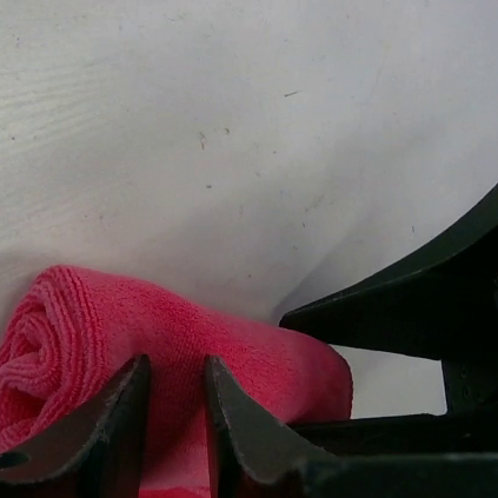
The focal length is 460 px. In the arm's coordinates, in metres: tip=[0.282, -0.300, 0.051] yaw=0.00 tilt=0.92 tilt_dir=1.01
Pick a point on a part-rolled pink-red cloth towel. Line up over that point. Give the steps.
Part-rolled pink-red cloth towel: pixel (83, 320)
Going straight down, the gripper lands at: (171, 359)
Gap right in the picture ~ -0.028 m
Gap up in the picture ~ 0.015 m
Picture right, in the arm's axes = (cos(yaw), sin(yaw)) = (cos(0.00), sin(0.00)) = (1.000, 0.000)
Picture up, in the arm's axes = (-sin(yaw), cos(yaw)) = (0.000, 1.000)
Move = gap right * picture right + gap up * picture up = -0.028 * (1.000, 0.000) + 0.015 * (0.000, 1.000) = (-0.028, 0.015) m
Goal = tip + move = (0.282, -0.300) + (-0.028, 0.015) = (0.254, -0.285) m
Distance to move = sqrt((-0.028)**2 + 0.015**2) = 0.032 m
Lined up before moving (within 0.02 m)? 0.032 >= 0.02, so no
